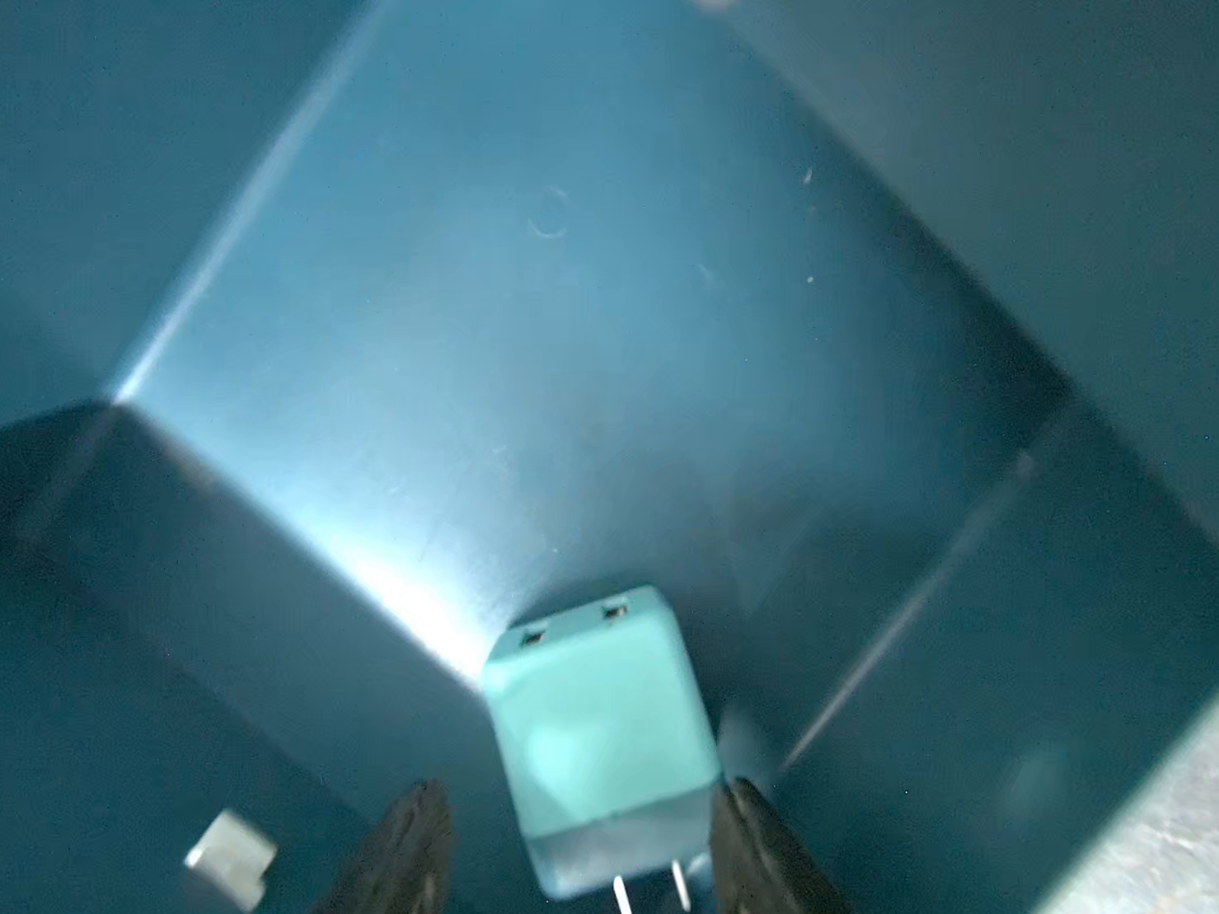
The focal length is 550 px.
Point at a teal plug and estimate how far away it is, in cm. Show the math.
Position in the image: (600, 745)
Edge pixels: (510, 794), (712, 732)
Span in pixels = √((712 - 510)² + (794 - 732)²) = 211 px
True span ≈ 4.1 cm
Distance = focal length · true span / span in pixels = 550 · 4.1 / 211 = 10.7 cm
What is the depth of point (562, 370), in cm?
13.0
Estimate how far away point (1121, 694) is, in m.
0.082
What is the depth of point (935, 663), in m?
0.116
